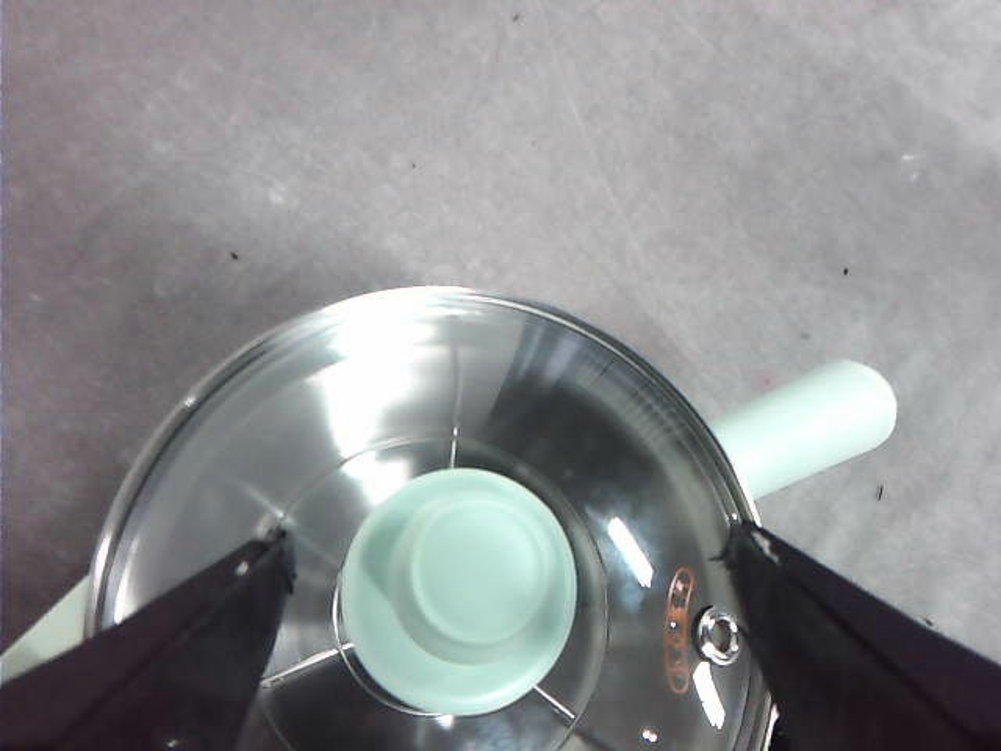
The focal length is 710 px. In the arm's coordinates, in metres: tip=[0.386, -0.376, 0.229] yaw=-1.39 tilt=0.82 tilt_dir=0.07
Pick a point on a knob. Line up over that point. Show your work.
Knob: pixel (459, 587)
Spot straight below the gripper: (512, 557)
Offset right in the image ≈ -0.010 m
Offset up in the image ≈ -0.005 m
Image right, in the arm's axes = (cos(yaw), sin(yaw)) = (cos(-1.39), sin(-1.39)) = (0.180, -0.984)
Image up, in the arm's axes = (-sin(yaw), cos(yaw)) = (0.984, 0.180)
Move = offset right × image right + offset up × image up = -0.010 × (0.180, -0.984) + (-0.005) × (0.984, 0.180) = (-0.007, 0.009) m
Target = tip + move = (0.386, -0.376) + (-0.007, 0.009) = (0.379, -0.367) m
Distance to move = √((-0.007)² + 0.009²) = 0.011 m
Lined up before moving (within 0.02 m)? 0.011 < 0.02, so yes
